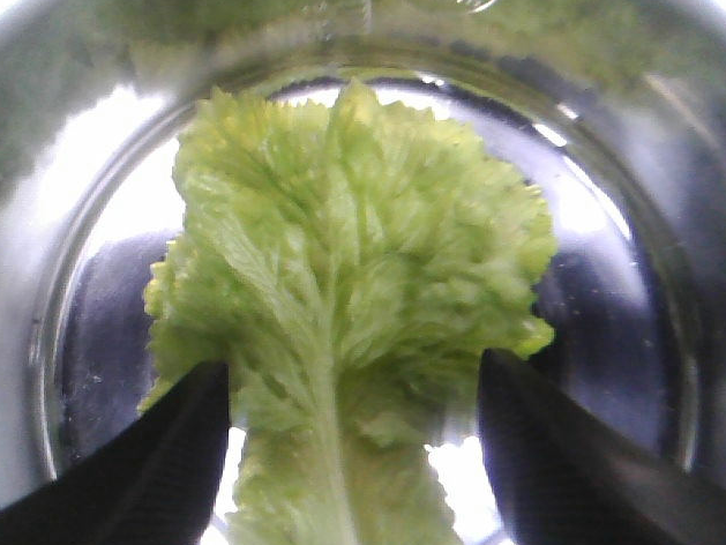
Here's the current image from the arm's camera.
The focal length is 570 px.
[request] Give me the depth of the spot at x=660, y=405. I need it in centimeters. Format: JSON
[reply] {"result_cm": 14.6}
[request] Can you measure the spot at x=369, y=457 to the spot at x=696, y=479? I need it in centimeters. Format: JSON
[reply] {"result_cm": 7.2}
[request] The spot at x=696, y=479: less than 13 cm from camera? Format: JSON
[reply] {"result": true}
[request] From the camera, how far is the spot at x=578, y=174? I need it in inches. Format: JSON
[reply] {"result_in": 5.8}
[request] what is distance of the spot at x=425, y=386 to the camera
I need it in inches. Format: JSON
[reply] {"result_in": 5.5}
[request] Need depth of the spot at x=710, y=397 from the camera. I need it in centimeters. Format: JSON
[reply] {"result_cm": 14.2}
